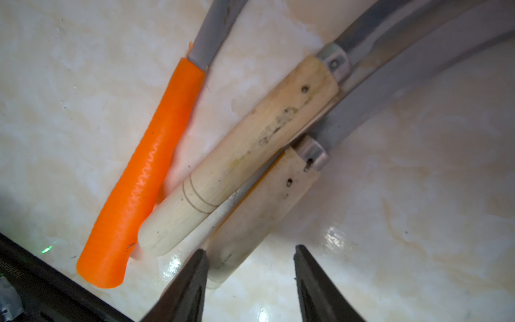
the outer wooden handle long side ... 7cm.
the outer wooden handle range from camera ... 9cm.
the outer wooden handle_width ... 2cm.
